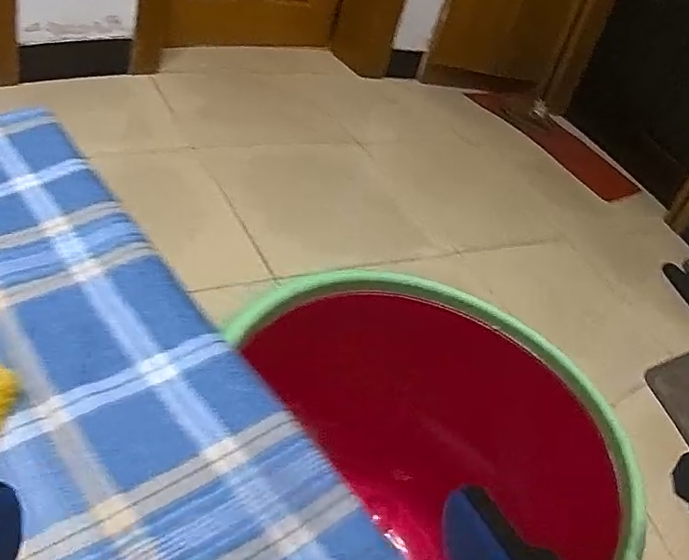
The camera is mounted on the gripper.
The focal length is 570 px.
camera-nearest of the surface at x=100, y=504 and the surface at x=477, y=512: the surface at x=477, y=512
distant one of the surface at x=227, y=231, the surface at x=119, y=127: the surface at x=119, y=127
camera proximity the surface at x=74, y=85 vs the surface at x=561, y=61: the surface at x=74, y=85
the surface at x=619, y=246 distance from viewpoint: 1.76 m
